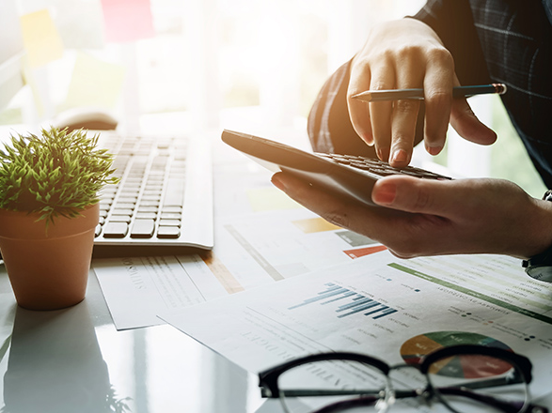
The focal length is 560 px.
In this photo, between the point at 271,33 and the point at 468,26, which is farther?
the point at 271,33

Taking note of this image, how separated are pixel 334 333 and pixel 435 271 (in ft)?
0.60

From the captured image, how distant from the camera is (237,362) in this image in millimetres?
413

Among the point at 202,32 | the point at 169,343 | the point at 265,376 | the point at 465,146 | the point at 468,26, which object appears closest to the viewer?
the point at 265,376

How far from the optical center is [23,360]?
0.43m

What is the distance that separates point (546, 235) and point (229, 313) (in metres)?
0.30

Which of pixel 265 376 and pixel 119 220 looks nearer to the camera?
pixel 265 376

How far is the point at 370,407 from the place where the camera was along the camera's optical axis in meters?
0.35

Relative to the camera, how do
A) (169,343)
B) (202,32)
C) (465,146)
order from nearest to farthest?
1. (169,343)
2. (202,32)
3. (465,146)

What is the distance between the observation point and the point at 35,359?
427mm

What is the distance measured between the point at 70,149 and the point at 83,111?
0.82 metres

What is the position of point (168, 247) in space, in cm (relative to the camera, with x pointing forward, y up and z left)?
(63, -5, 12)

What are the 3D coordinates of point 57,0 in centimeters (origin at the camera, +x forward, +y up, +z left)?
(185, 69, 73)

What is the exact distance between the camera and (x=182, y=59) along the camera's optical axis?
2.09m

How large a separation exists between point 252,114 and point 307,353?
1916mm

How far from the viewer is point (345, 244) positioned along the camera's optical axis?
679mm

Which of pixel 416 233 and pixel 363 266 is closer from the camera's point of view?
pixel 416 233

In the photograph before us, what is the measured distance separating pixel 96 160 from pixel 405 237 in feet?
0.93

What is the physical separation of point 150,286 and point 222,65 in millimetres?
1847

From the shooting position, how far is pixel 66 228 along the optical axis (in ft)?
1.57

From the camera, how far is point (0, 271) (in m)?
0.60

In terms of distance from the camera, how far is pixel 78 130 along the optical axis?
53cm

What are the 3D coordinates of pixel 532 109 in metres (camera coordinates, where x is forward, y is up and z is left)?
(0.95, 0.17, -0.44)
